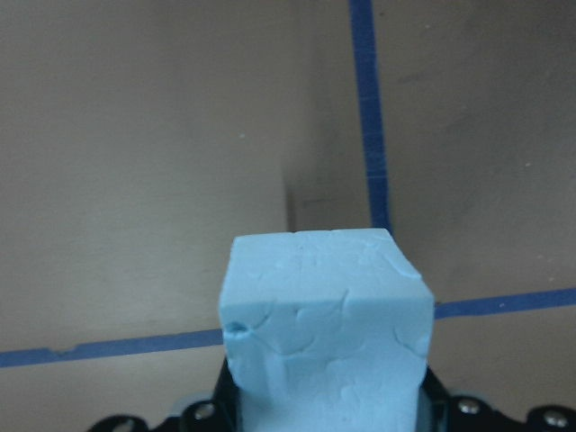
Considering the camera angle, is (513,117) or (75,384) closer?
(513,117)

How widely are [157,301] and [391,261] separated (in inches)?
5.48

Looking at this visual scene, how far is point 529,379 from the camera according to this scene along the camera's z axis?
0.231m

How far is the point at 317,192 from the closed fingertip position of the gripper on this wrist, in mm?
82

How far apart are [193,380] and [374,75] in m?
0.187

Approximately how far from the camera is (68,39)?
0.614ft

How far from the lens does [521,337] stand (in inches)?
8.81

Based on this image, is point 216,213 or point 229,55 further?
point 216,213

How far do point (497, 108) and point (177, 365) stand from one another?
0.690 ft

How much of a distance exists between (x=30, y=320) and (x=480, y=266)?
0.241 metres

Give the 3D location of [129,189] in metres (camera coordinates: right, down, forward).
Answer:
(-0.079, -0.013, 0.206)

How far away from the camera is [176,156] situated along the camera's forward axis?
0.659 ft

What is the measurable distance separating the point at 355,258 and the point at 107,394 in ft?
0.613

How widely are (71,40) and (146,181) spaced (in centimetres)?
7.0

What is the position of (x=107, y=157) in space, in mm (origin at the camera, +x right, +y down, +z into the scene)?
(-88, -28, 202)

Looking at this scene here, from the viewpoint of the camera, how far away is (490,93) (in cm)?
19.0

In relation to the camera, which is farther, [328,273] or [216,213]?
[216,213]

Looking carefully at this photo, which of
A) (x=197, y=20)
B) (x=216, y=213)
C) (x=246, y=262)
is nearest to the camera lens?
(x=246, y=262)

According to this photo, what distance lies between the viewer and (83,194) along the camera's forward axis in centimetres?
20.7

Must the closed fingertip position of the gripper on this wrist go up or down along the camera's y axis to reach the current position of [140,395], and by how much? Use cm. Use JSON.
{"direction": "down", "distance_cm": 4.5}

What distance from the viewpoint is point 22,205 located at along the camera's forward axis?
8.26 inches

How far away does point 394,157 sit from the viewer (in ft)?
0.652

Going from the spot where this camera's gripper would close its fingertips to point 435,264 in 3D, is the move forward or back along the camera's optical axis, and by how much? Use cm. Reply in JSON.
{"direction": "forward", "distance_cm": 5.3}

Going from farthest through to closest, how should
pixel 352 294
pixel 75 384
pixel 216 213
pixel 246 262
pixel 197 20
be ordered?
1. pixel 75 384
2. pixel 216 213
3. pixel 197 20
4. pixel 246 262
5. pixel 352 294

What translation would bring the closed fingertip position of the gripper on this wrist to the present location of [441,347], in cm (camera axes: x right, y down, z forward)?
(7.0, 1.4, 6.6)

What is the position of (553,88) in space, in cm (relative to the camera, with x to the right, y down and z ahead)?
(11.9, -5.8, 18.8)

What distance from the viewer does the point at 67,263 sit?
0.715 feet
